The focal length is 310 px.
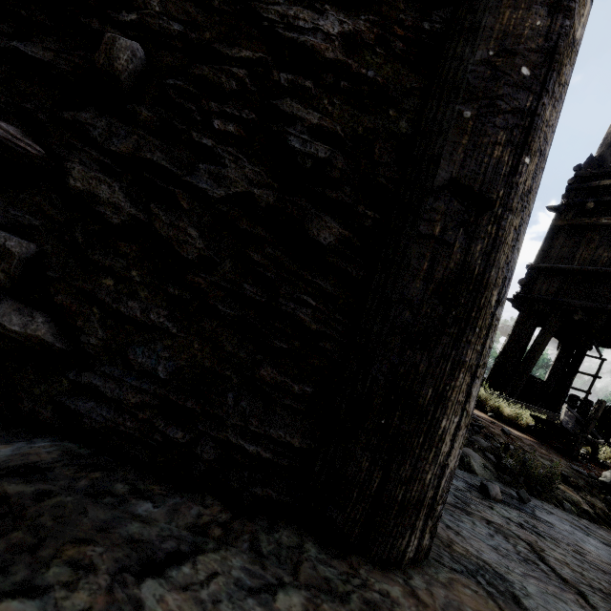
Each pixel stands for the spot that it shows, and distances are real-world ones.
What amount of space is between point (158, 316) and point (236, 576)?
711mm

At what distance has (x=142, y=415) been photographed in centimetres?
95

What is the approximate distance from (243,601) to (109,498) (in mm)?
411

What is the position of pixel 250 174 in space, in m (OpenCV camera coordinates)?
(-0.19, -0.44, 1.03)

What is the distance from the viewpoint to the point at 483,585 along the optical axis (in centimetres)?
91

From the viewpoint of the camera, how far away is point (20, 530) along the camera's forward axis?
0.60 m

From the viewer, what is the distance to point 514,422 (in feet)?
14.0

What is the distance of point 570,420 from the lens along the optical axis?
371 cm

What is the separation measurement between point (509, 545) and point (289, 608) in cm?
117

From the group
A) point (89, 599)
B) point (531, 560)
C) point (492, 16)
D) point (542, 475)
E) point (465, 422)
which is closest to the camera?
point (89, 599)

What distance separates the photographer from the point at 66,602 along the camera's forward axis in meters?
0.51

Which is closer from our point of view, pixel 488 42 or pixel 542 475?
pixel 488 42

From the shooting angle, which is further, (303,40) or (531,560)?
(531,560)

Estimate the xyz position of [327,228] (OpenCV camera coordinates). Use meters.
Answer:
(0.07, -0.26, 1.02)

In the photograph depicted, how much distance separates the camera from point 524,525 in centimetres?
160

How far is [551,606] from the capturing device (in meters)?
0.94

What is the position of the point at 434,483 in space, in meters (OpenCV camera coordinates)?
(0.38, 0.52, 0.89)

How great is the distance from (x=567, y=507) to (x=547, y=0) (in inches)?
123

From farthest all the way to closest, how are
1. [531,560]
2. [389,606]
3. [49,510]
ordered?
[531,560] > [389,606] > [49,510]

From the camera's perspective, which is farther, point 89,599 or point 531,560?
point 531,560

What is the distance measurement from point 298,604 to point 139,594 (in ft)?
1.04

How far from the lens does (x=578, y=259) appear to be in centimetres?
770

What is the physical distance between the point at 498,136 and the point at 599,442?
4.52m
